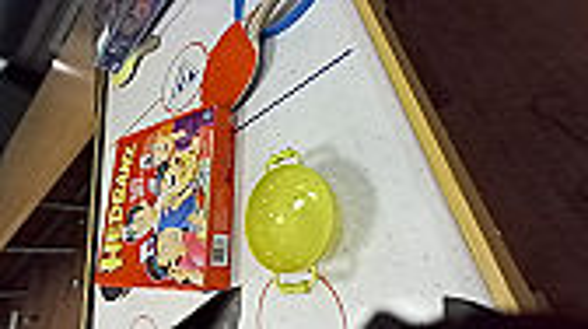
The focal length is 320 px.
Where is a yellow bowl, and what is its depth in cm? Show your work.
Location: (292, 218)
Opposite edges: (266, 268), (317, 176)
Size in the image = sqrt((317 - 266)^2 + (268 - 176)^2) = 105 px
Real size: about 11.4 cm
Distance = focal length * real size / size in the image = 320 * 11.4 / 105 = 34.7 cm
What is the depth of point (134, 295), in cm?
56.8
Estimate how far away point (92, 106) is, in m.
1.051
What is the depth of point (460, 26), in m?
1.046
